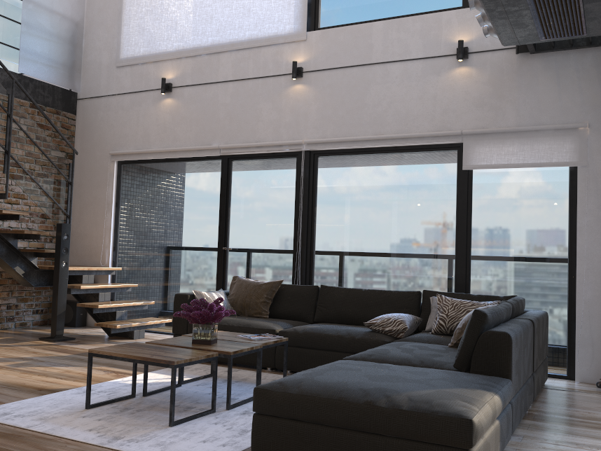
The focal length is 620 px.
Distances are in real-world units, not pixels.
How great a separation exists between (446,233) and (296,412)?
3.44 m

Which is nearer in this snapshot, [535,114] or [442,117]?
[535,114]

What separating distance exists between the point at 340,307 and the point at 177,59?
365 centimetres

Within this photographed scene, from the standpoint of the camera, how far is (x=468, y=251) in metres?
5.67

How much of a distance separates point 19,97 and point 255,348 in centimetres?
490

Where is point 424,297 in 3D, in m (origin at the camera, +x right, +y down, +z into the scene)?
(1.05, 0.61, 5.29)

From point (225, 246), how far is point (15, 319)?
2626mm

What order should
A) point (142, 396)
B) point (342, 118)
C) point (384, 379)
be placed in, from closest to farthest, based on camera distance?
point (384, 379), point (142, 396), point (342, 118)

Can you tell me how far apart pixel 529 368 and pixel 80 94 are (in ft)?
20.9

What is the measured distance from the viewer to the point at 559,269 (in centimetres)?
534

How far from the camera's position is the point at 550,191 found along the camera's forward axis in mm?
5406

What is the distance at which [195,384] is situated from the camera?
4451 millimetres

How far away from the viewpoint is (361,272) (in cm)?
614

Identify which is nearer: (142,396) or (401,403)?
(401,403)

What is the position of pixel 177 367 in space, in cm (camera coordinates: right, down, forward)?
(-67, 77, 337)

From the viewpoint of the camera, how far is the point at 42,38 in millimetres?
7382

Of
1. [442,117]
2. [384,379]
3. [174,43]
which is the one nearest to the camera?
[384,379]

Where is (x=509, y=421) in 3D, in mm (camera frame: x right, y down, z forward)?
(1065, 1001, 3178)

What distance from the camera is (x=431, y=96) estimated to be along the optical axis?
5.85 m

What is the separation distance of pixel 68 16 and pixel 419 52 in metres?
4.52

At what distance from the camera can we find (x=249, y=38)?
6.81 meters

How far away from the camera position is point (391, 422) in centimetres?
253

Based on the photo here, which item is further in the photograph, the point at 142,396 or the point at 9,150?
the point at 9,150
